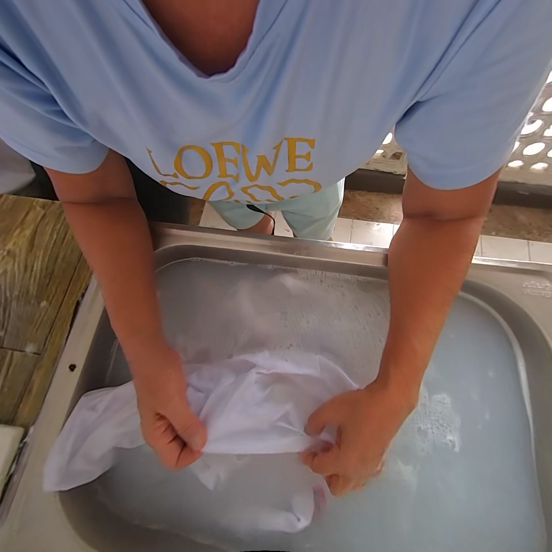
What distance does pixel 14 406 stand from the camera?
0.290 meters

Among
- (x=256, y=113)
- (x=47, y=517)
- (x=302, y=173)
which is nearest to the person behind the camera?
(x=256, y=113)

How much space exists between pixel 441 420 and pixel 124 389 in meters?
0.397

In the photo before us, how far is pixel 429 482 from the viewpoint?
27.3cm

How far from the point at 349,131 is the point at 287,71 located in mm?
72

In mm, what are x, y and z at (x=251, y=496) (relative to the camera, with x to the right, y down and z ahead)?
(-29, 267, 292)

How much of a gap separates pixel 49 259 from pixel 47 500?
11.51 inches

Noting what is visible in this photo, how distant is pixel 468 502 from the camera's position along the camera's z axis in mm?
262

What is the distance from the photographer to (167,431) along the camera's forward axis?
0.789 ft

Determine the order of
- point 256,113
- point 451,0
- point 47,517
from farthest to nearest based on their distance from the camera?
point 47,517 > point 256,113 > point 451,0

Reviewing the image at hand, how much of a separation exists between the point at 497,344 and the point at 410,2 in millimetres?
368

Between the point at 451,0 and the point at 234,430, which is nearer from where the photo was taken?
the point at 451,0

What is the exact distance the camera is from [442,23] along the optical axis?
125 mm

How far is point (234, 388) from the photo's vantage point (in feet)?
0.937

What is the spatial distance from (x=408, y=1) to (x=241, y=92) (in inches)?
3.83

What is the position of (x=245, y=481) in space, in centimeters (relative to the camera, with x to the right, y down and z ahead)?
(-3.8, 25.7, 30.0)

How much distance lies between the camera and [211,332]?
1.132 feet

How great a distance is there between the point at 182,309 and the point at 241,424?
17.3 cm

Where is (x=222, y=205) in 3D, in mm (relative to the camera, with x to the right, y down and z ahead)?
(-129, -168, 576)

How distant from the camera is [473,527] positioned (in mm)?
253

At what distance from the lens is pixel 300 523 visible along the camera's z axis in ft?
0.876

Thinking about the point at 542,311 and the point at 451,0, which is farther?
the point at 542,311
